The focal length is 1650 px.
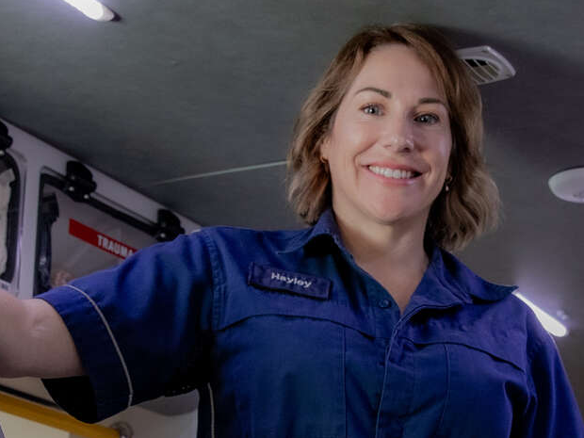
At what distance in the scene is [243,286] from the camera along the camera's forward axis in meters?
1.82

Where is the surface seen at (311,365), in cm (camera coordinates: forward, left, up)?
(178, -2, -16)

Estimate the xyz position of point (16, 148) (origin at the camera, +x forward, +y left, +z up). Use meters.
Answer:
(3.84, 0.63, 0.16)

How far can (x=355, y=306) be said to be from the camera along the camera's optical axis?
189 cm

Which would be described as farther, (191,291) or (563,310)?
(563,310)

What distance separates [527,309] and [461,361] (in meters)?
0.25

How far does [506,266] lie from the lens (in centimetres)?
521

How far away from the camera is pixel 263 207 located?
4.57 metres

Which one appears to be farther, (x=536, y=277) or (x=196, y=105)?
(x=536, y=277)

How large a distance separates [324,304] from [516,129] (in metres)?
2.16

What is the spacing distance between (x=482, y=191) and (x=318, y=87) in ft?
0.96

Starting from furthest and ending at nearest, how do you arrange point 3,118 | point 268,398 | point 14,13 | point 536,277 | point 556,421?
point 536,277
point 3,118
point 14,13
point 556,421
point 268,398

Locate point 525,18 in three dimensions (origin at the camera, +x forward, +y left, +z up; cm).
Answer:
(323, -46, 39)

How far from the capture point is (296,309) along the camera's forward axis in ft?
5.98

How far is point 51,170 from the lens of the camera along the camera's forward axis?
397 cm

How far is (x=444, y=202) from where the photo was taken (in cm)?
240

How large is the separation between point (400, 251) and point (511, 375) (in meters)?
0.22

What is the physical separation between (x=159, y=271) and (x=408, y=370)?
30 cm

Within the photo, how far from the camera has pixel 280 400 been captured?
1.75 meters

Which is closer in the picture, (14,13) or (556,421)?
(556,421)

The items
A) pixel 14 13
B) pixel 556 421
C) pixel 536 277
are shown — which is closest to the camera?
pixel 556 421

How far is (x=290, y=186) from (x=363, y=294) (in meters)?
0.57

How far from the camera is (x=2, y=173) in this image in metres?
3.79
